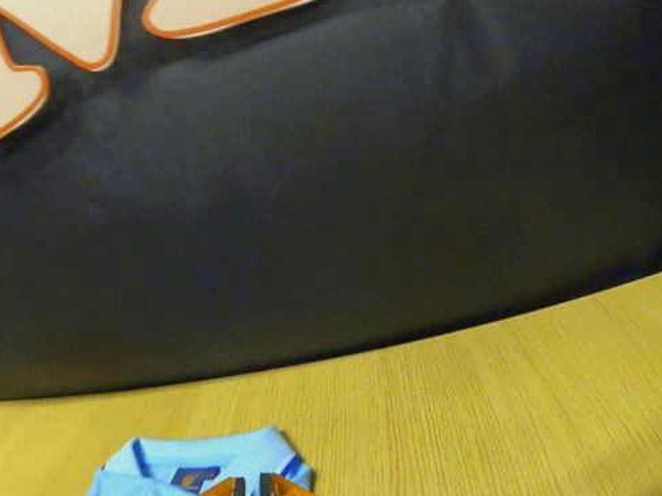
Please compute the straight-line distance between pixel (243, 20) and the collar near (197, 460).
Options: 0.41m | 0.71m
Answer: 0.41m
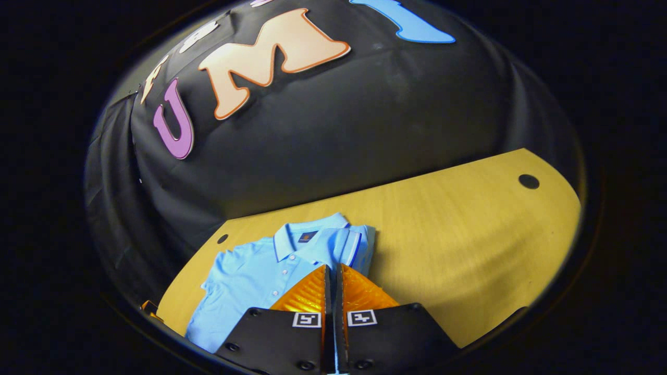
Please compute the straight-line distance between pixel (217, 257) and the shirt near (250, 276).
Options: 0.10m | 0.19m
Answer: 0.19m
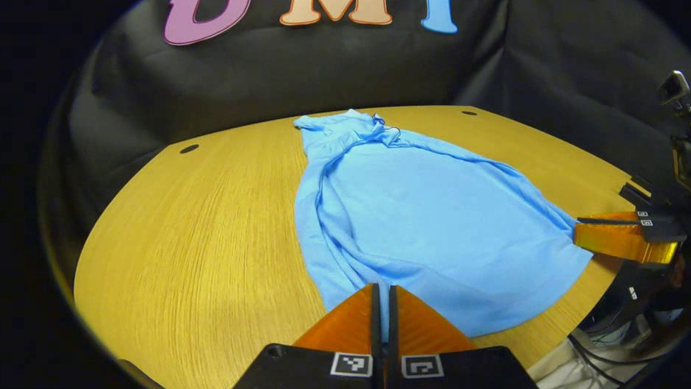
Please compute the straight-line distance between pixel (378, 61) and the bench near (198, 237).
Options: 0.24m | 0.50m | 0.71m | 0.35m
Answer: 0.71m
